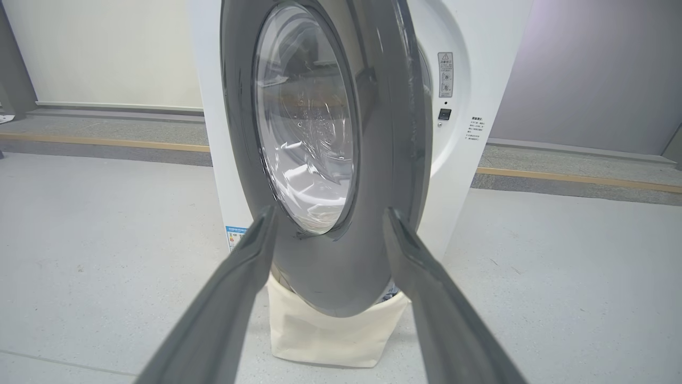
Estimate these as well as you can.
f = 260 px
Operator: Report the depth difference of the surface at x=80, y=58 with respect to the surface at x=79, y=202. Report lengths in metres.
Robot: 0.31 meters
Operator: Report the depth value at the surface at x=574, y=170. Report lengths in metres.
Robot: 1.31 meters
Operator: Please tell me the depth of the surface at x=127, y=88 as seen from the camera. Report lengths in metres.
Robot: 1.33 meters
Operator: distance from camera to the surface at x=544, y=27? Report lengths in metres.
Robot: 1.24 meters
Operator: Let me check the distance from the surface at x=544, y=27 to the surface at x=300, y=365. Report lengths in metres.
Robot: 1.75 meters
Operator: Is the surface at x=300, y=365 in front of the surface at x=591, y=192, as seen from the camera?
Robot: Yes
Operator: If I drew a straight line from the surface at x=80, y=58 to the surface at x=79, y=202, how long would it be? Report lengths in metres.
Robot: 0.86 meters
Operator: Estimate the real-world distance between the surface at x=574, y=170 and the surface at x=591, y=192. Report lengths in metres.
Robot: 0.13 meters
